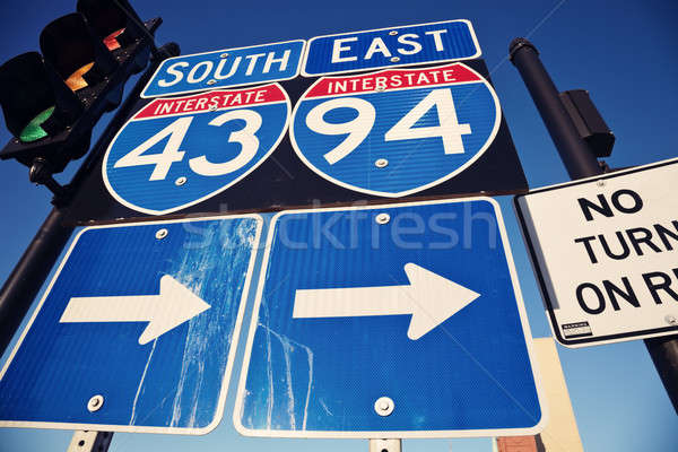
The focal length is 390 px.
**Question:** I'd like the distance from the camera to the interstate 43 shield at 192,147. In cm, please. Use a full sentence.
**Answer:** Seen from the camera, the interstate 43 shield at 192,147 lies at a depth of 115.0cm.

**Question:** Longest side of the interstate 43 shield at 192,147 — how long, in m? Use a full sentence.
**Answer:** Judging from the image, the interstate 43 shield at 192,147 is about 0.600m long.

